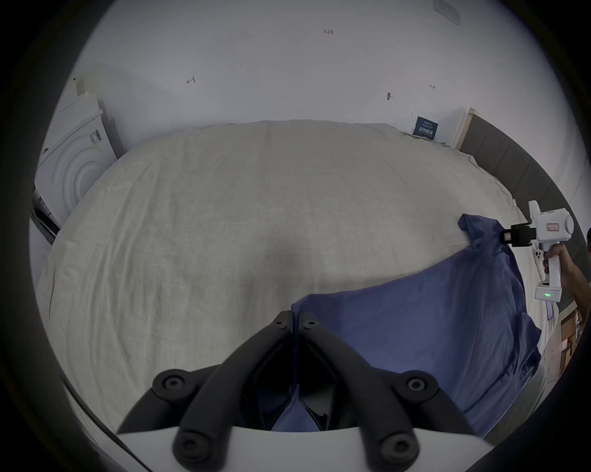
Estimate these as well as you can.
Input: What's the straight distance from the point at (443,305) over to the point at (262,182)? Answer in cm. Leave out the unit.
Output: 37.0
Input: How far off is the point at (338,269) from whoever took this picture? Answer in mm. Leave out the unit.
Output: 218
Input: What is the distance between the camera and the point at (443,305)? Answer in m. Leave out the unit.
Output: 0.175
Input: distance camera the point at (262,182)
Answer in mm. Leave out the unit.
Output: 325
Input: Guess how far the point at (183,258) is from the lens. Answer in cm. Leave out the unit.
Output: 21.7
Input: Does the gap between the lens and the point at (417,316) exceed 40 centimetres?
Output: no
